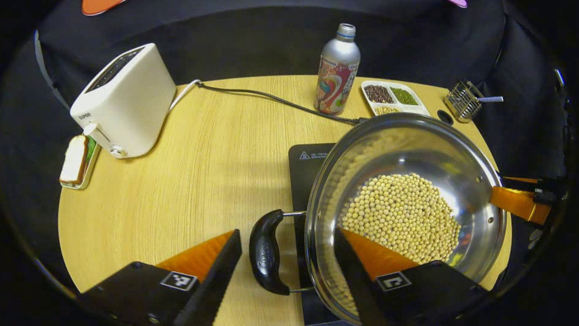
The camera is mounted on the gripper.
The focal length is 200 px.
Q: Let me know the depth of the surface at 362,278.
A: ~8.5 centimetres
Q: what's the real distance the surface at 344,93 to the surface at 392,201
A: ~21.5 centimetres
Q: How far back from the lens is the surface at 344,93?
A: ~30.3 centimetres
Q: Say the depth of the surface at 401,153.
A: ~20.3 centimetres
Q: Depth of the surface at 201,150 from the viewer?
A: ~30.1 centimetres
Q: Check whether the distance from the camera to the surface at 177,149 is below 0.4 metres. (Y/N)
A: Y
